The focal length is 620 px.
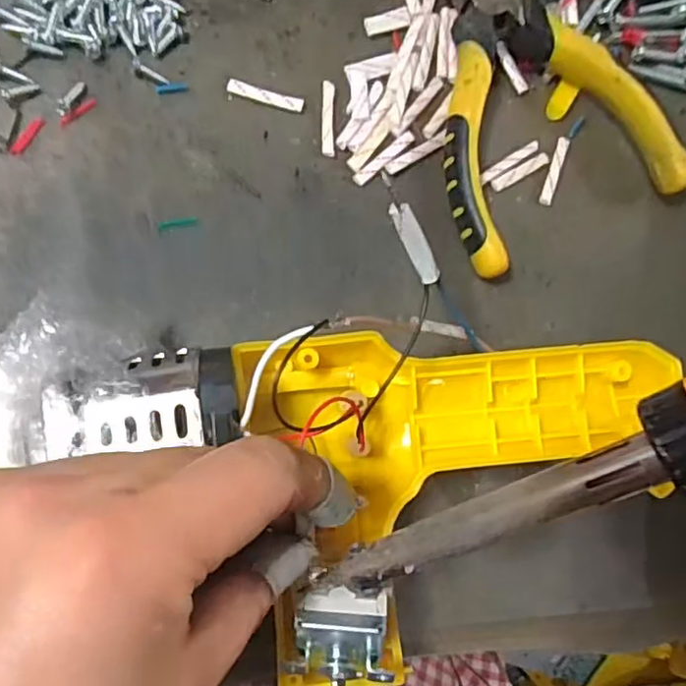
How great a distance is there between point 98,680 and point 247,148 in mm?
193

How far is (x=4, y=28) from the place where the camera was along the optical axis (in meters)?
0.226

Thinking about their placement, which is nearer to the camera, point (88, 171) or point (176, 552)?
point (176, 552)

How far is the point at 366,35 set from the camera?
26.2 cm

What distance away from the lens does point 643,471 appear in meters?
0.135

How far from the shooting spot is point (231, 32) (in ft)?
0.817

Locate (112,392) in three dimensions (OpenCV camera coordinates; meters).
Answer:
(-0.065, 0.015, 0.169)

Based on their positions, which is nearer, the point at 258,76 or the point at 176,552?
the point at 176,552

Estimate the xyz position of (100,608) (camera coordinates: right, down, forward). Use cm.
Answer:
(-4.4, 4.8, 10.3)

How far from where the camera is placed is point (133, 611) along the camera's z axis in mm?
106

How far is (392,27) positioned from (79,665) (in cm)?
24.7

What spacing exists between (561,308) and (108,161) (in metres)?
0.183

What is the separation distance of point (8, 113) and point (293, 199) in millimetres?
104

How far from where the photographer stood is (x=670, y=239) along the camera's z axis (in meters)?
0.284

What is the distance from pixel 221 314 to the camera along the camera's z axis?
0.232m

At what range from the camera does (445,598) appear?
238 mm

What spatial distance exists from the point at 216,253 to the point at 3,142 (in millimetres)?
82

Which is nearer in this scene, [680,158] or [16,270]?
[16,270]

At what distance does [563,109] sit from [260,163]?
0.126 metres

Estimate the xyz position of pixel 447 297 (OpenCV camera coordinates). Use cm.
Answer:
(3.9, -1.5, 25.1)

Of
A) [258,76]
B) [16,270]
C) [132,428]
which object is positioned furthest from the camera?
[258,76]

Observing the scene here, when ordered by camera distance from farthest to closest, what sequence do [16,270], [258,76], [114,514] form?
[258,76]
[16,270]
[114,514]

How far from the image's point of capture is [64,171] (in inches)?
8.86
